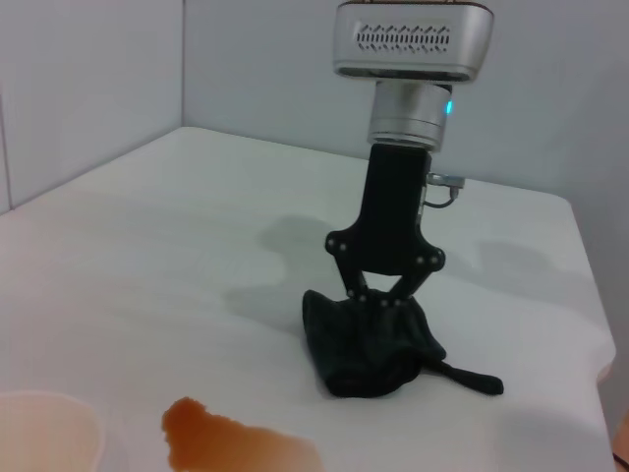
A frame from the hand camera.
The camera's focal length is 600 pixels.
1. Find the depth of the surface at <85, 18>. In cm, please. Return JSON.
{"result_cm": 67}
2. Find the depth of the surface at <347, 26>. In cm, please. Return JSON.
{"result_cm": 38}
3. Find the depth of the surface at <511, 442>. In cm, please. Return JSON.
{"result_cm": 41}
